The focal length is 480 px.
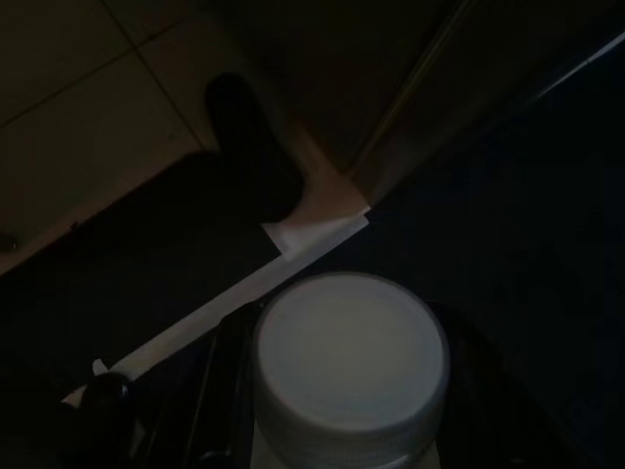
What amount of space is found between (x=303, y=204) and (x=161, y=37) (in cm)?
26.7

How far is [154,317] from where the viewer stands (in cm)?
54.3

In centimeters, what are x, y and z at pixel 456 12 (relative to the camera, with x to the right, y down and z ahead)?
(6.4, -10.0, 21.3)

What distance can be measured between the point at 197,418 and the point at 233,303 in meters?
0.490

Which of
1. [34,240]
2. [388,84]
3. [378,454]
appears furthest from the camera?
[34,240]

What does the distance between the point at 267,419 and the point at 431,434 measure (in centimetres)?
2.6

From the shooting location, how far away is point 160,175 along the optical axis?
0.558 m

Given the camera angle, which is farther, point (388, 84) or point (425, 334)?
point (388, 84)

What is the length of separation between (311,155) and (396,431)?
0.513 meters

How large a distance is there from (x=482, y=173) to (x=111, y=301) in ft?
1.486

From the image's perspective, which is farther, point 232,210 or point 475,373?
point 232,210

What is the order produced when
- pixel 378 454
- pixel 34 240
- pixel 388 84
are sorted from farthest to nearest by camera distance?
pixel 34 240, pixel 388 84, pixel 378 454

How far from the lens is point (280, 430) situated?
0.074 m

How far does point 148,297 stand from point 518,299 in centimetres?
42.1

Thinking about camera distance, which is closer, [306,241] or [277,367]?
[277,367]

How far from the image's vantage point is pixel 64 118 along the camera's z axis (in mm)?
554

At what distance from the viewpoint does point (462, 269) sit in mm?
555

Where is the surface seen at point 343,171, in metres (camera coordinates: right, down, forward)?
(0.035, -0.072, 0.552)

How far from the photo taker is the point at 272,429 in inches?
2.97

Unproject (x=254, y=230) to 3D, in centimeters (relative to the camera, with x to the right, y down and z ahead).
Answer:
(-6.8, -0.4, 55.9)

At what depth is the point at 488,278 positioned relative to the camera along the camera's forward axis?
1.821 feet

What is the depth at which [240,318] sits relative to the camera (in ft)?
0.296

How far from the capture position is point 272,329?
82mm
